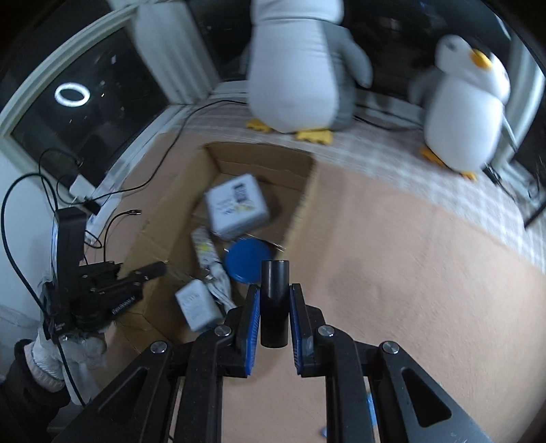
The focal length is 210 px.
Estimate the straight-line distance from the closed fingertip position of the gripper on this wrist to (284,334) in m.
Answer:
0.026

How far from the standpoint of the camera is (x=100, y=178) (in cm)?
33.1

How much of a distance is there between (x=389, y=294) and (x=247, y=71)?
0.390 meters

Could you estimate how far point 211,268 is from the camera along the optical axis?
8.61 inches

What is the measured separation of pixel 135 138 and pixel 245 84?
1.043 feet

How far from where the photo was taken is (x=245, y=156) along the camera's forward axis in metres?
0.260

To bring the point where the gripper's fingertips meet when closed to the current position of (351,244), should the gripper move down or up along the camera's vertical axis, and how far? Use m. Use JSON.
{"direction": "up", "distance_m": 0.028}

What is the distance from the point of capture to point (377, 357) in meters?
0.066

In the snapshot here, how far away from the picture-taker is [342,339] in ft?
0.236

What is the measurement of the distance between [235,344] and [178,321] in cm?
19.4

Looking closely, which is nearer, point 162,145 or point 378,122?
point 378,122

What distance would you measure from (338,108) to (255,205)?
0.196 meters

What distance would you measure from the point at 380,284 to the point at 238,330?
175mm

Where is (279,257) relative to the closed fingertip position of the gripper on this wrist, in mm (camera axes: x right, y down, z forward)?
(3, -20, 37)

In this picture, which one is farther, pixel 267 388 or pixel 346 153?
pixel 346 153

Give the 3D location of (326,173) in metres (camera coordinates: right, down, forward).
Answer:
(0.072, -0.086, 0.273)

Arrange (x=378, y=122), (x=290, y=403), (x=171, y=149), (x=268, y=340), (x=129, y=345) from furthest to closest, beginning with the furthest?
(x=171, y=149) → (x=378, y=122) → (x=129, y=345) → (x=290, y=403) → (x=268, y=340)

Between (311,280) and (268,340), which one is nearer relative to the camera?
(268,340)

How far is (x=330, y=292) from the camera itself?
0.688 ft

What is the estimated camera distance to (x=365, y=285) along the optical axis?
204 millimetres

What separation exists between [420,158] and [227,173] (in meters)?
0.303

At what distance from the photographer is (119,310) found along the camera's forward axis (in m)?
0.162

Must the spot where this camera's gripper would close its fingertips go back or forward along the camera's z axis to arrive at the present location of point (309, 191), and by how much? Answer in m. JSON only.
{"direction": "forward", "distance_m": 0.059}

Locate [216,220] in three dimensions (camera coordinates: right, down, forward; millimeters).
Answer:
(-67, -18, 238)

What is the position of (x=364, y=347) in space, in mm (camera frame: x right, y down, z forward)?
(37, 46, 72)

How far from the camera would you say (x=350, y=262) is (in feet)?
0.714

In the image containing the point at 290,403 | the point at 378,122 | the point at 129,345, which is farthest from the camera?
the point at 378,122
